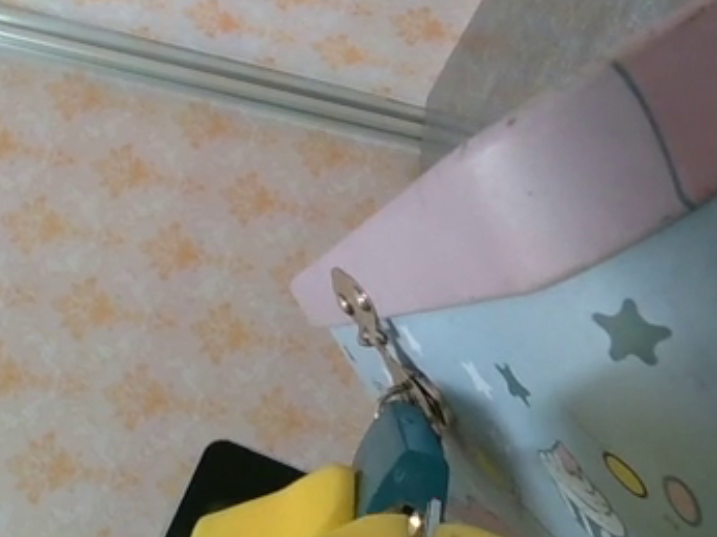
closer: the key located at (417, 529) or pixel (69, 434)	The key located at (417, 529)
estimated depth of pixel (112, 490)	714 millimeters
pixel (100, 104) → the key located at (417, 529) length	808 millimeters
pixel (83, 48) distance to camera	819 millimeters
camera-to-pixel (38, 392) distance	728 millimeters
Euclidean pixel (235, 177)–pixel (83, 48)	192 millimeters
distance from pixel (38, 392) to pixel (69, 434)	45 millimeters
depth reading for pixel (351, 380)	787 millimeters
